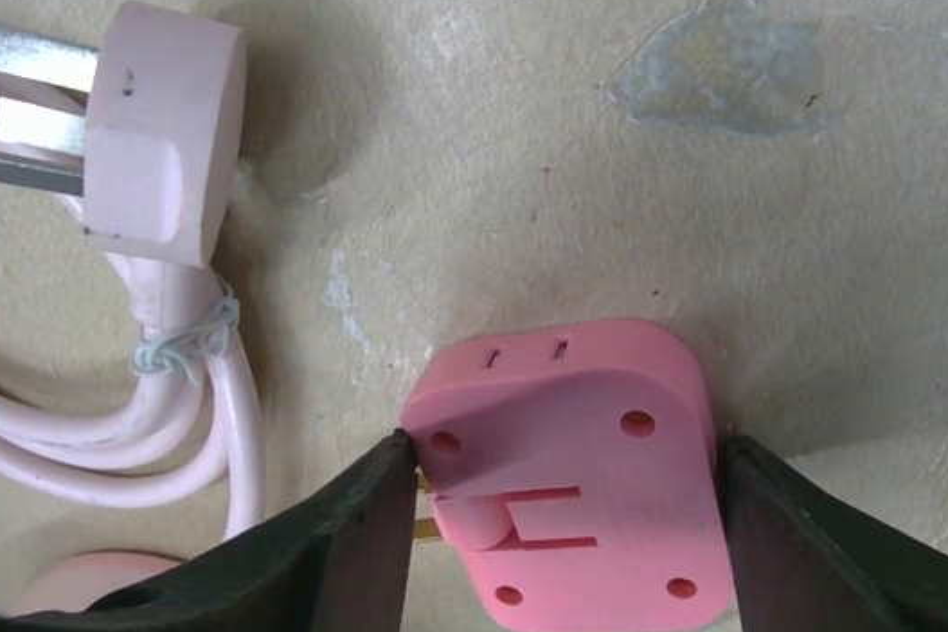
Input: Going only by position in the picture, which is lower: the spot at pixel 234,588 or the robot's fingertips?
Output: the spot at pixel 234,588
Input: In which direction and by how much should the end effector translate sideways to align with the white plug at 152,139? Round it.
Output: 0.05 m to the left
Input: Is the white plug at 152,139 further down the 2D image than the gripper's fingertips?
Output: no
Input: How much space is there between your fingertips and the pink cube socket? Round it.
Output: 0.02 m
